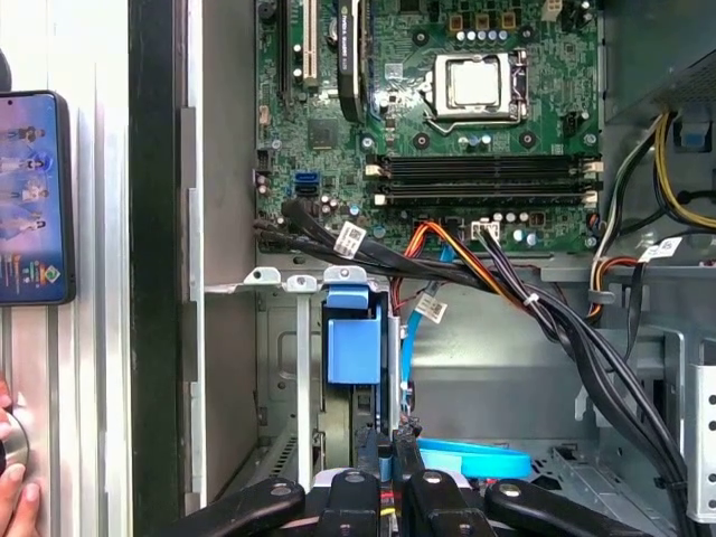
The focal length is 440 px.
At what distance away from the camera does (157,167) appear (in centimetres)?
16.7

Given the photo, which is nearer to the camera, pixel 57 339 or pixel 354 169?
pixel 354 169

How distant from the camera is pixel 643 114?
0.983 ft

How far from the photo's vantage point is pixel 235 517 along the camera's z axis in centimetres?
9.4

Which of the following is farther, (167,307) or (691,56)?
(691,56)

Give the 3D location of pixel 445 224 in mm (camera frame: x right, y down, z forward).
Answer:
(60, -33, 301)

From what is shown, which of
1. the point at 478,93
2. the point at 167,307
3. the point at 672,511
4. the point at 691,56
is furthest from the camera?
the point at 478,93

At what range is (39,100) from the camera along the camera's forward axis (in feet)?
1.115

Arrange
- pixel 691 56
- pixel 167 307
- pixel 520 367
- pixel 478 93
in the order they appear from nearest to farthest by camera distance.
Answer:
1. pixel 167 307
2. pixel 691 56
3. pixel 478 93
4. pixel 520 367

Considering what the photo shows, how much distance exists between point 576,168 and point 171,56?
0.854 feet

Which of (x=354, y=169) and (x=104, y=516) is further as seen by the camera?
(x=104, y=516)

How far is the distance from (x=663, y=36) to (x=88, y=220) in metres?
0.416

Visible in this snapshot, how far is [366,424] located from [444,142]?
0.214 m

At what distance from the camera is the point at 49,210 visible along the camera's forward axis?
34.2cm

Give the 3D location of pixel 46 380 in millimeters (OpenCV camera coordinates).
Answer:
(-254, 88, 357)

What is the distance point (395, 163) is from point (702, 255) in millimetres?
219

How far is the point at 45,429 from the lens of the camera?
0.357m

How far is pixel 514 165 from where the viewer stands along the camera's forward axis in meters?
0.308

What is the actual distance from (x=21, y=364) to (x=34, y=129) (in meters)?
0.188

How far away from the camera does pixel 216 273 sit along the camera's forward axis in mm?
238

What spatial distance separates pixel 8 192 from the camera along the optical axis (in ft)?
1.124

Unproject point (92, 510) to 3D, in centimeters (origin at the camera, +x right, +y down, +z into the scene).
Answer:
(-21.7, 19.4, 35.7)

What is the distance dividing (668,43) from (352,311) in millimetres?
241
